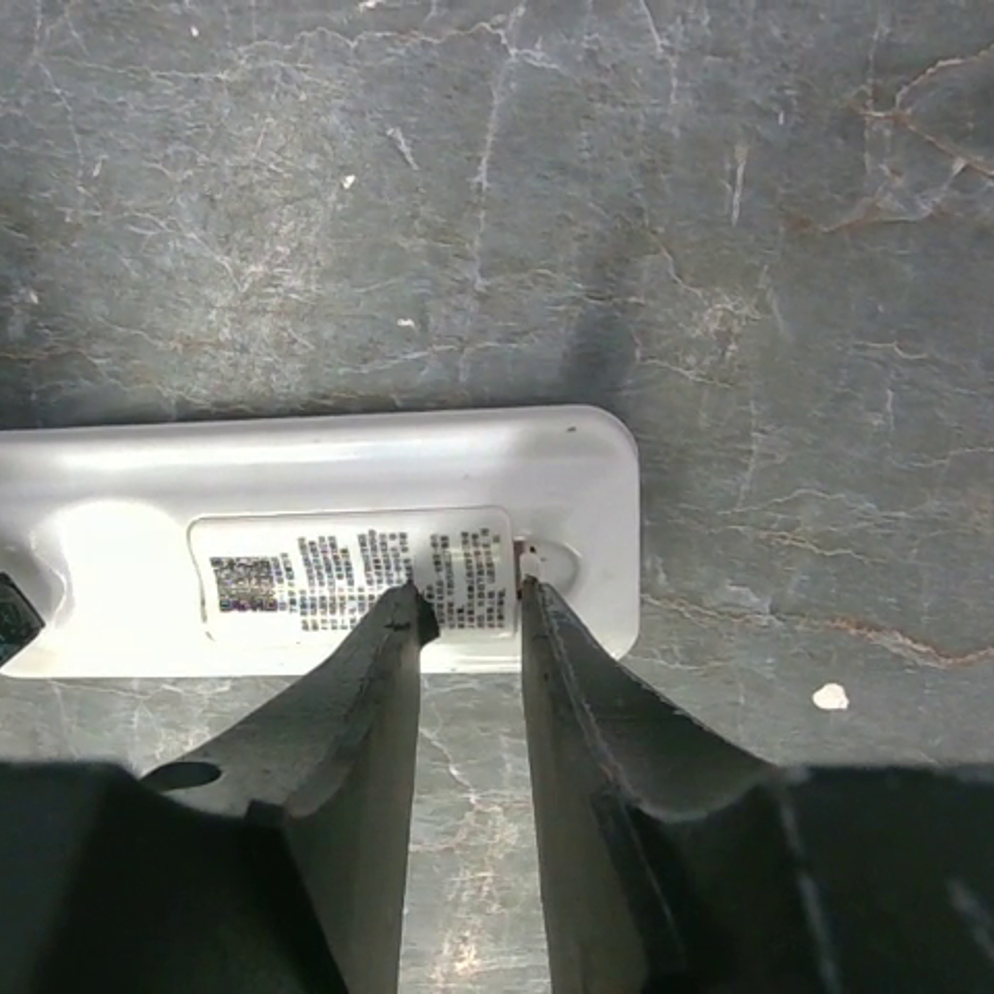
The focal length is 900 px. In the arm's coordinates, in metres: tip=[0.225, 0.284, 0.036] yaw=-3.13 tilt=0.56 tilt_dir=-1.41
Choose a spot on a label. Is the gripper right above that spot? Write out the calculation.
Label: at (297, 570)
Where the gripper would land: (474, 583)
Gap right in the picture ≈ -0.032 m
Gap up in the picture ≈ 0.001 m
Picture right, in the arm's axes = (cos(yaw), sin(yaw)) = (cos(-3.13), sin(-3.13)) = (-1.000, -0.012)
Picture up, in the arm's axes = (-sin(yaw), cos(yaw)) = (0.012, -1.000)
Move = gap right × picture right + gap up × picture up = -0.032 × (-1.000, -0.012) + 0.001 × (0.012, -1.000) = (0.032, -0.001) m
Goal = tip + move = (0.225, 0.284) + (0.032, -0.001) = (0.257, 0.283) m
Length of the move = √(0.032² + (-0.001)²) = 0.032 m
Lined up (within 0.02 m)? 0.032 ≥ 0.02, so no
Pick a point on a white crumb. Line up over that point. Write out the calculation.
White crumb: at (833, 698)
Where the gripper would land: (474, 583)
Gap right in the picture ≈ 0.071 m
Gap up in the picture ≈ -0.033 m
Picture right, in the arm's axes = (cos(yaw), sin(yaw)) = (cos(-3.13), sin(-3.13)) = (-1.000, -0.012)
Picture up, in the arm's axes = (-sin(yaw), cos(yaw)) = (0.012, -1.000)
Move = gap right × picture right + gap up × picture up = 0.071 × (-1.000, -0.012) + (-0.033) × (0.012, -1.000) = (-0.071, 0.032) m
Goal = tip + move = (0.225, 0.284) + (-0.071, 0.032) = (0.154, 0.316) m
Length of the move = √((-0.071)² + 0.032²) = 0.078 m
Already lined up (within 0.02 m)? 0.078 ≥ 0.02, so no
